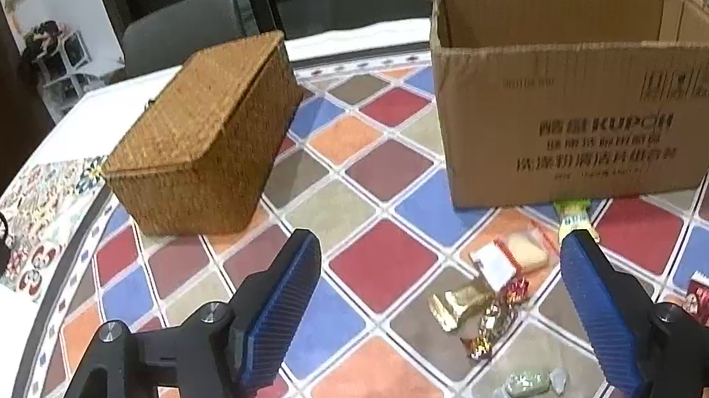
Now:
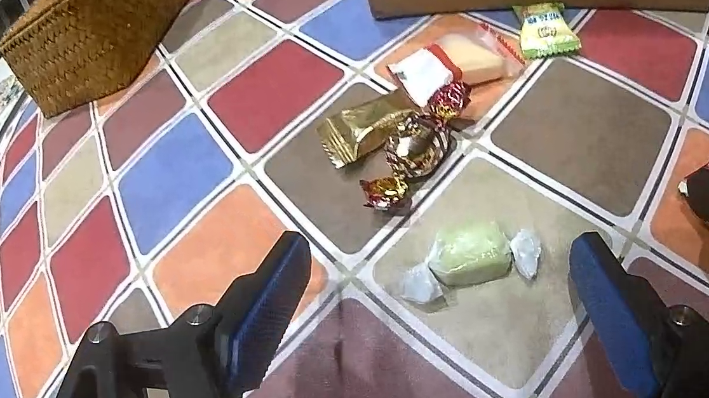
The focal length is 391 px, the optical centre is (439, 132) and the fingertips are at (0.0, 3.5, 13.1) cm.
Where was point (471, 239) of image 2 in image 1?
[528, 373]
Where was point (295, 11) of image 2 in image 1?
[387, 189]
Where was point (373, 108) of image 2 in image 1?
[466, 293]
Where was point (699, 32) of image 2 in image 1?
[687, 209]
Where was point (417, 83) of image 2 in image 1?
[492, 274]
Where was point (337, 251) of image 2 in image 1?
[448, 380]
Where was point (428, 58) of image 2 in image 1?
[498, 254]
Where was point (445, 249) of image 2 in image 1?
[514, 379]
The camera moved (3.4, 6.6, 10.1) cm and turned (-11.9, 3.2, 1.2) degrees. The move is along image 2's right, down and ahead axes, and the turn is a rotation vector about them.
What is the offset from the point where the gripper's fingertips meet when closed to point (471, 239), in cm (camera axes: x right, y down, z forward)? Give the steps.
In image 1: (528, 373)
Lens distortion: too large to triangulate
Depth: about 12.6 cm
Right of the camera = (x - centre x) * depth / focal length = (471 - 439) * 12.6 / 391 = 1.0 cm
Down from the camera = (y - centre y) * depth / focal length = (239 - 132) * 12.6 / 391 = 3.4 cm
Offset = (right, down, depth) - fingertips = (1.0, 3.4, 12.6) - (0.0, 3.5, 13.1) = (1.0, -0.1, -0.5) cm
Between the fingers? yes
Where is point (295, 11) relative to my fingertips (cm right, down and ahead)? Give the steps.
In image 1: (387, 189)
Lens distortion: too large to triangulate
Depth: about 25.5 cm
Right of the camera: about -10.3 cm
Down from the camera: about -8.6 cm
Offset = (right, down, depth) - fingertips = (-10.3, -8.6, 25.5) - (0.0, 3.5, 13.1) = (-10.3, -12.1, 12.4) cm
Between the fingers? no
